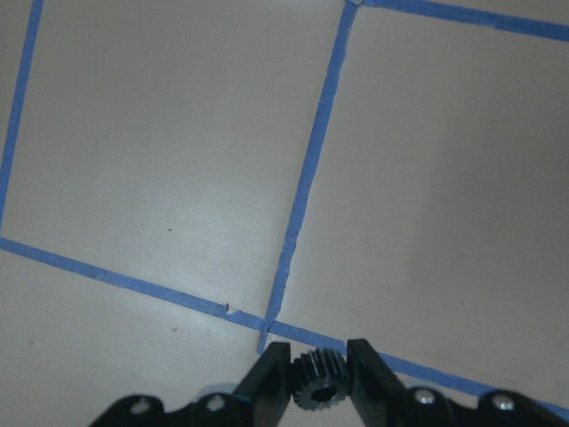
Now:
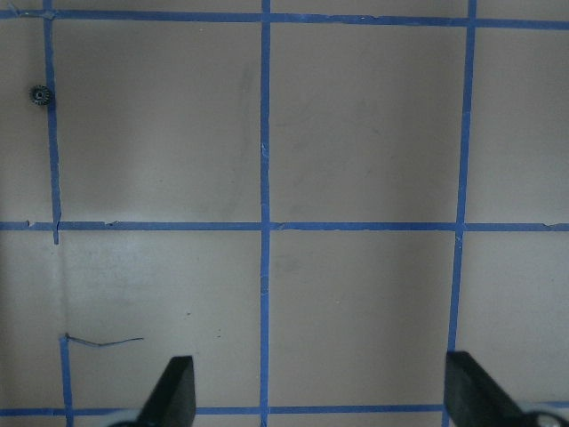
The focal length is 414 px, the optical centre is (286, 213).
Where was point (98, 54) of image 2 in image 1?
[416, 73]
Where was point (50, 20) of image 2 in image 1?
[356, 6]
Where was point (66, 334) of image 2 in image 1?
out of view
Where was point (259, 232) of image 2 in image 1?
out of view
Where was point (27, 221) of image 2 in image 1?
[224, 304]
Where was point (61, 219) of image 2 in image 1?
[276, 315]
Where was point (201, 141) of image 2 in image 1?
[552, 254]
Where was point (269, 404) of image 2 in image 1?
out of view
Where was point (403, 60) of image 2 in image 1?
out of view
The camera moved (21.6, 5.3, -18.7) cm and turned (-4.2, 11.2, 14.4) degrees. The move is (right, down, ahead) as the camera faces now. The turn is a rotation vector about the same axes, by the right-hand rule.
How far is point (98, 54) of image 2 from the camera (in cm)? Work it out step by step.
Same point in image 1: (416, 73)
Lens distortion: small
Corrected for the turn = (416, 73) rotated by (4.2, -11.2, -14.4) degrees = (293, 26)
Disparity in x = 293 − 98 = 195 px
Pixels from centre = 293 − 286 = 7 px
Depth = (focal length × move right − pixels from centre × move ahead) ÷ disparity = (414 × 21.6 − 7 × (-18.7)) ÷ 195 = (8942.4 − (-130.9)) ÷ 195 = 9073.3 ÷ 195 = 46.5 cm
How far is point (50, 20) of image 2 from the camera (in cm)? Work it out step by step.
Same point in image 1: (356, 6)
Lens distortion: small
Corrected for the turn = (356, 6) rotated by (4.2, -11.2, -14.4) degrees = (217, -34)
Disparity in x = 217 − 50 = 167 px
Pixels from centre = 217 − 286 = -69 px
Depth = (focal length × move right − pixels from centre × move ahead) ÷ disparity = (414 × 21.6 − (-69) × (-18.7)) ÷ 167 = (8942.4 − 1290.3) ÷ 167 = 7652.1 ÷ 167 = 45.8 cm
